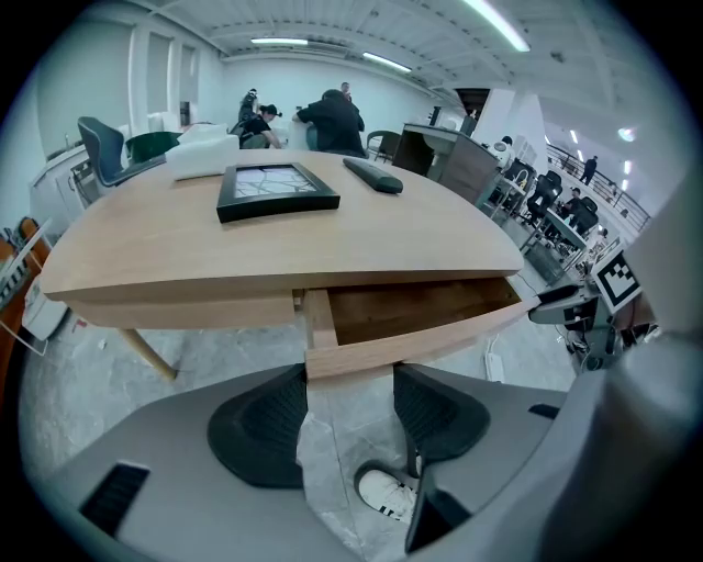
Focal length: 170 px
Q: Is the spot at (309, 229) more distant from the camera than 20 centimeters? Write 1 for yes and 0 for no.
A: 0
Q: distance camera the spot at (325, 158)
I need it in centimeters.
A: 34.6 centimeters
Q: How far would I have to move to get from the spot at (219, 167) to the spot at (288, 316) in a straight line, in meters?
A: 0.241 meters
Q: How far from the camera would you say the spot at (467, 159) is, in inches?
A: 31.6 inches
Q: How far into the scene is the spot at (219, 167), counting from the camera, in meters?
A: 0.176 meters
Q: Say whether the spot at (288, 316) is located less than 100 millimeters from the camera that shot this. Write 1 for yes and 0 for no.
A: 0
